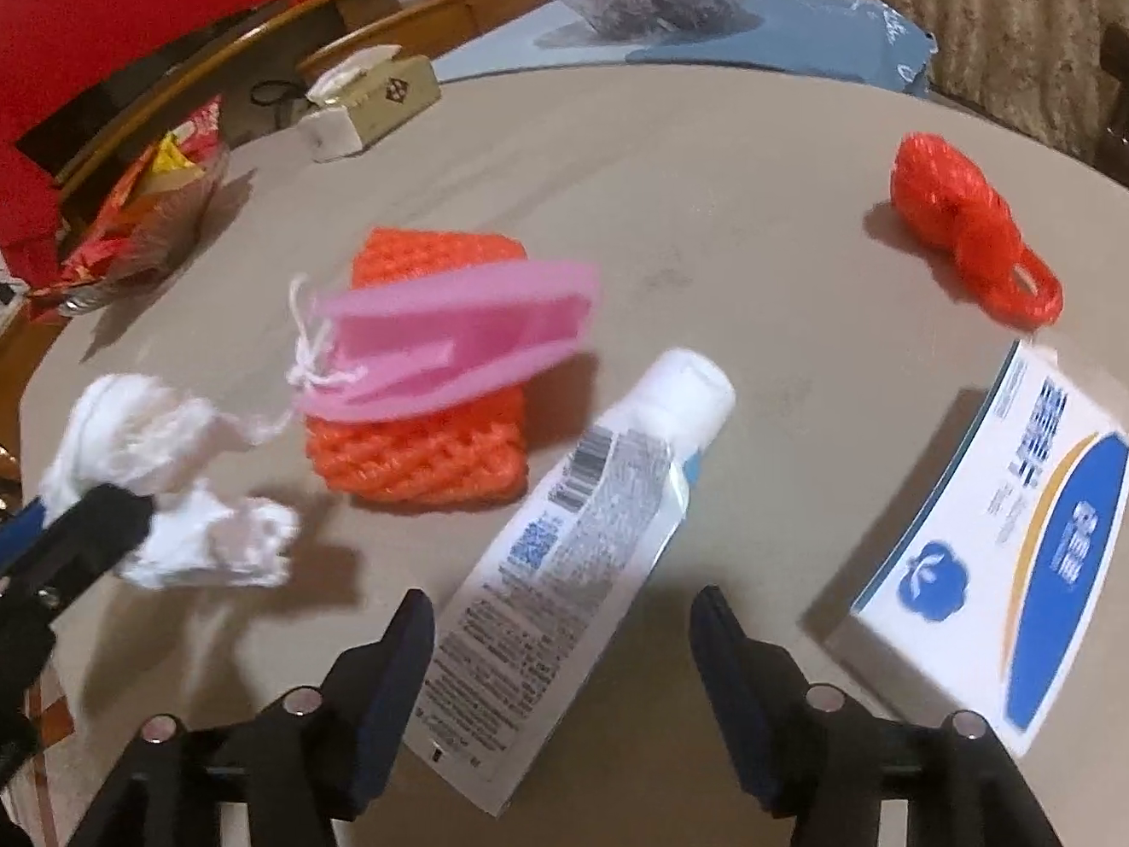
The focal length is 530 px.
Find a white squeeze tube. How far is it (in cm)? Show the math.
Pixel: (588, 538)
Edge pixels: (504, 527), (630, 606)
Size in the image = √((630 − 504)² + (606 − 527)²) = 149 px
True size ≈ 4.2 cm
Distance = focal length × true size ÷ size in the image = 530 × 4.2 ÷ 149 = 14.9 cm
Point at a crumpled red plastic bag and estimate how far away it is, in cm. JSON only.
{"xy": [963, 222], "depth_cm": 14.0}
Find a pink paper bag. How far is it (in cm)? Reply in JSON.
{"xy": [460, 350], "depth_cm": 13.1}
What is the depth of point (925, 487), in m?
0.128
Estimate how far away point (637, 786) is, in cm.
10.9
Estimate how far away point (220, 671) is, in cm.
15.3
